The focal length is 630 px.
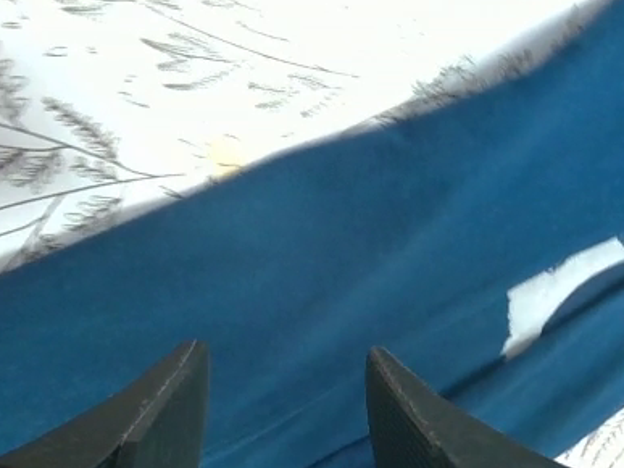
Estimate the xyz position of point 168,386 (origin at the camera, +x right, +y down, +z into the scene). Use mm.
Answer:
(-25, 27, 110)

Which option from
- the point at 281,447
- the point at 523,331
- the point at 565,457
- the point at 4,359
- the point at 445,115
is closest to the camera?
the point at 4,359

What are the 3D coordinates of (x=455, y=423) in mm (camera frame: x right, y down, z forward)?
(22, 28, 94)

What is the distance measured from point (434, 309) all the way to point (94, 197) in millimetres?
139

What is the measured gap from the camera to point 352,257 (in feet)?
0.753

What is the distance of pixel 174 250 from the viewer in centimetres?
20.5

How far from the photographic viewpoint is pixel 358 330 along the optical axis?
0.799 feet

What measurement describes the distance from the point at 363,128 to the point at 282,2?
5.0 cm

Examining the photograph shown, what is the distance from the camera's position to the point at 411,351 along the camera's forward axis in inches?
10.34

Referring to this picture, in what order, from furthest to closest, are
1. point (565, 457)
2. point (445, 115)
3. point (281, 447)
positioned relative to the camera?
point (565, 457) > point (281, 447) > point (445, 115)

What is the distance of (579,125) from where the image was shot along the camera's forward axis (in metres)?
0.251

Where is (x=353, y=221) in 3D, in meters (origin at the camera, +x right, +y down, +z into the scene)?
(0.015, -0.004, 0.226)

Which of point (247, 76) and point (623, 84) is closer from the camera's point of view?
point (247, 76)

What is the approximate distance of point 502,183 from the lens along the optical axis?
9.61 inches

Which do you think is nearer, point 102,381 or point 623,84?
point 102,381

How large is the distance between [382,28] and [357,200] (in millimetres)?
57

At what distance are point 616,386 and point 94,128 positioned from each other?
0.897 feet

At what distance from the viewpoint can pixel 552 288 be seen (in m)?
0.288

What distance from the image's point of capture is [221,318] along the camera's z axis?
21.7 cm

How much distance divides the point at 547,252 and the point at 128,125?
17.9cm

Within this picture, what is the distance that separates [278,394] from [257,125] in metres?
0.103

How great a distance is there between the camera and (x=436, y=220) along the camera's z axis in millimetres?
237
